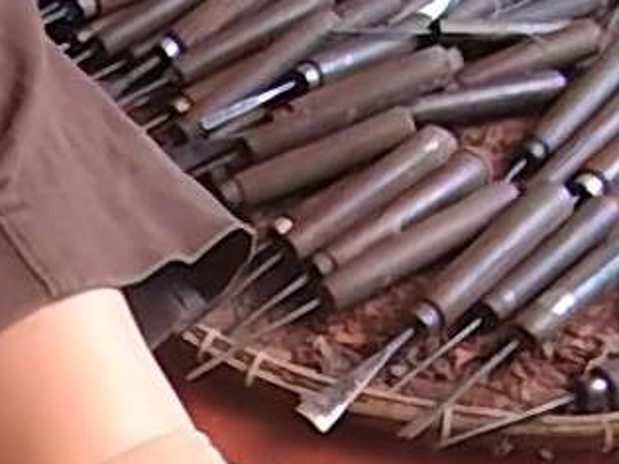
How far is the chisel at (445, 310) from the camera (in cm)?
50.0
